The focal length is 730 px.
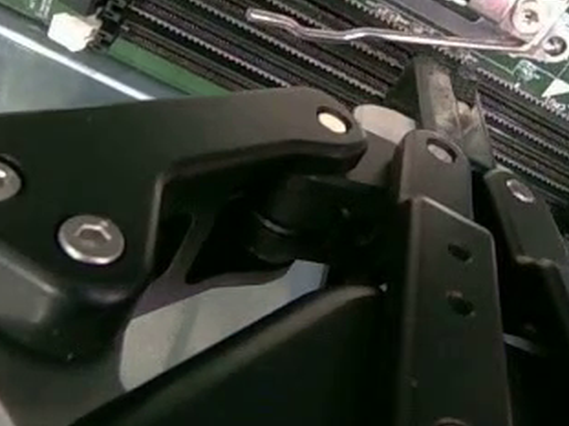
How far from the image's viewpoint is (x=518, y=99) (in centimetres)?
18.3

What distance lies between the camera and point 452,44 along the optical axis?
0.176 m

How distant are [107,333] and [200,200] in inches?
0.98

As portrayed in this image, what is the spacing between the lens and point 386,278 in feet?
0.295

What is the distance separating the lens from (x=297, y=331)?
80mm

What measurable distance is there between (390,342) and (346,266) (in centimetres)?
3.7

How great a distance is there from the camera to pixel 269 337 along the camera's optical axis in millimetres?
78

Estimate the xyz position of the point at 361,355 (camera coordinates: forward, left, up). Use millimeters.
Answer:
(80, -9, -15)

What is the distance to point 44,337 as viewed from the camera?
72mm

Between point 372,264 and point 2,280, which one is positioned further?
point 372,264

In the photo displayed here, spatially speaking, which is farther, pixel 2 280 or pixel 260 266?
pixel 260 266

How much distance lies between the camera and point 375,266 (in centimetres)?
9.9

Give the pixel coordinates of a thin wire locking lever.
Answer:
(339,33)

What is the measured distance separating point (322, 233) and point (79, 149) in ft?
0.131

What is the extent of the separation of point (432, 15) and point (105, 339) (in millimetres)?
127

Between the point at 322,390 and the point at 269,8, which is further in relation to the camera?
the point at 269,8

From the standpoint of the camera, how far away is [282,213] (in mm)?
107

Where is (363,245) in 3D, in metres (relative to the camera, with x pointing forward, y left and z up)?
(0.111, -0.012, -0.005)
